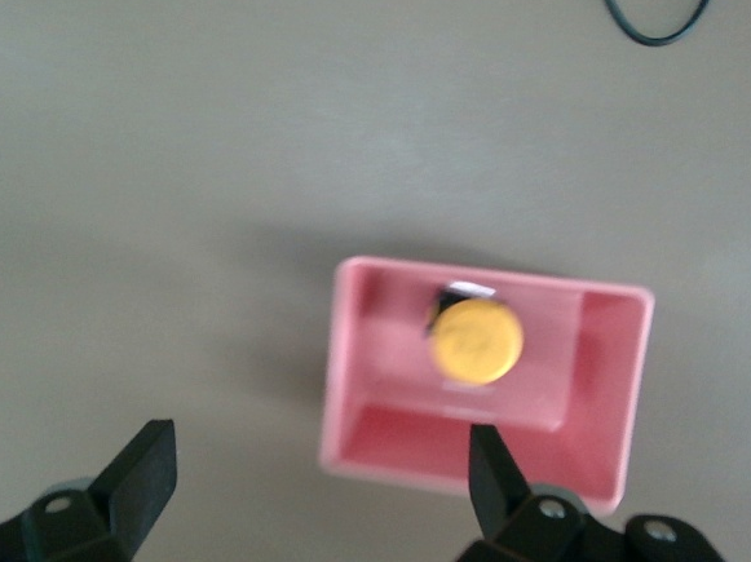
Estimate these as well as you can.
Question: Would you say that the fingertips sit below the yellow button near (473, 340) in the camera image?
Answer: Yes.

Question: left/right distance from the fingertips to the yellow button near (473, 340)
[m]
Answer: The lateral shift required before the jaws line up with the yellow button near (473, 340) is 0.063 m right.

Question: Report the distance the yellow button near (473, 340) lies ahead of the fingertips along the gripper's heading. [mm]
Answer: Measured along the approach axis, the fingertips are short of the yellow button near (473, 340) by 65 mm.

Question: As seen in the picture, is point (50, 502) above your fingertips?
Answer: No.

